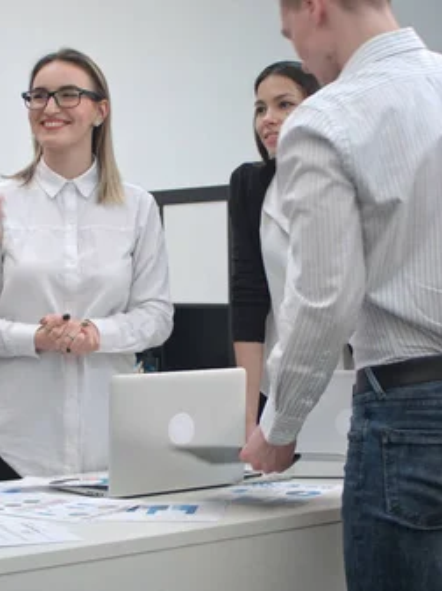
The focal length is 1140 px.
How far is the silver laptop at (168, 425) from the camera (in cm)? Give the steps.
Edges: (109, 433), (244, 433)
Real span ~ 24.9 cm
Span in the image = 244 - 109 = 135 px
Depth = focal length * real span / span in the image = 1140 * 24.9 / 135 = 210.3 cm
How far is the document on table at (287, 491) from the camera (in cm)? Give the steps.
Edges: (223, 492), (340, 492)
Real span ~ 21.9 cm
Span in the image = 340 - 223 = 117 px
Depth = focal length * real span / span in the image = 1140 * 21.9 / 117 = 213.4 cm
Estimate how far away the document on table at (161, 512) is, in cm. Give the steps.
Edges: (102, 516), (220, 516)
Real span ~ 20.1 cm
Span in the image = 220 - 102 = 118 px
Depth = focal length * real span / span in the image = 1140 * 20.1 / 118 = 194.2 cm
